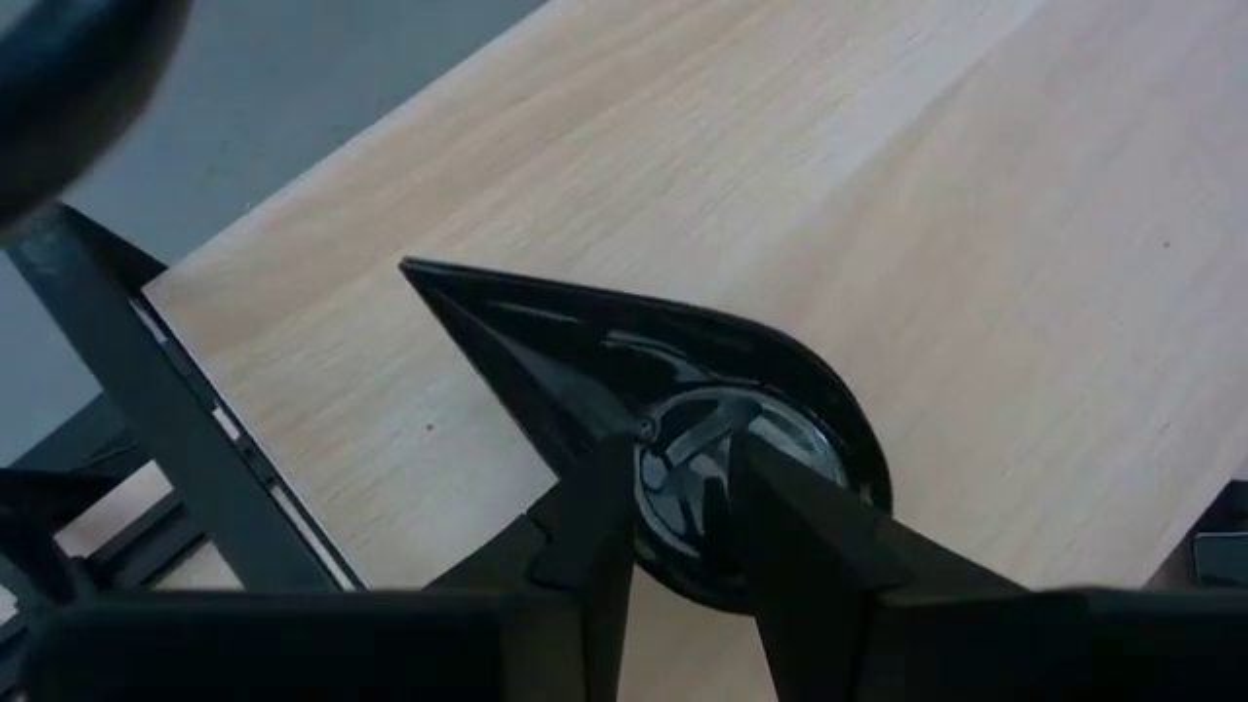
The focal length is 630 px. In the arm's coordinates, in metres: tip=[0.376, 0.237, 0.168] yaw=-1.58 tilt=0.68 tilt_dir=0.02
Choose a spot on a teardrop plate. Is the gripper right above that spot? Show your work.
Teardrop plate: at (663, 422)
Going straight down, the gripper lands at: (686, 468)
Error right in the image ≈ -0.004 m
Error up in the image ≈ 0.008 m
Image right, in the arm's axes = (cos(yaw), sin(yaw)) = (cos(-1.58), sin(-1.58)) = (-0.009, -1.000)
Image up, in the arm's axes = (-sin(yaw), cos(yaw)) = (1.000, -0.009)
Move = error right · image right + error up · image up = -0.004 · (-0.009, -1.000) + 0.008 · (1.000, -0.009) = (0.008, 0.004) m
New position = tip + move = (0.376, 0.237) + (0.008, 0.004) = (0.384, 0.241) m
Distance to move = √(0.008² + 0.004²) = 0.009 m
Lined up (within 0.02 m)? 0.009 < 0.02, so yes
